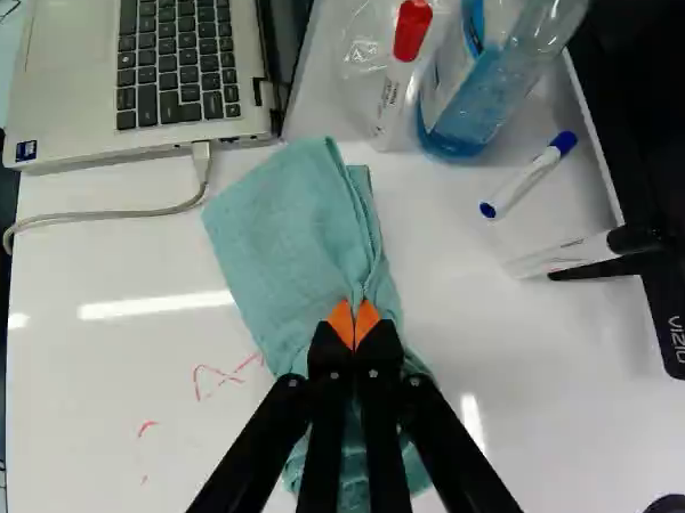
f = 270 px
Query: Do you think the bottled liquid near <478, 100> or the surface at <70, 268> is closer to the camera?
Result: bottled liquid near <478, 100>
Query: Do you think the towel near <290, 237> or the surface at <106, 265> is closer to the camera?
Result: towel near <290, 237>
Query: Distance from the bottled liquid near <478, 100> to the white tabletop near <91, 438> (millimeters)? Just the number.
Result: 366
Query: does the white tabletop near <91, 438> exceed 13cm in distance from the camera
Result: Yes
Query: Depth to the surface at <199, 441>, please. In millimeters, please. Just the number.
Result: 197
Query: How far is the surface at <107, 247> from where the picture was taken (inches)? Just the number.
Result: 8.9
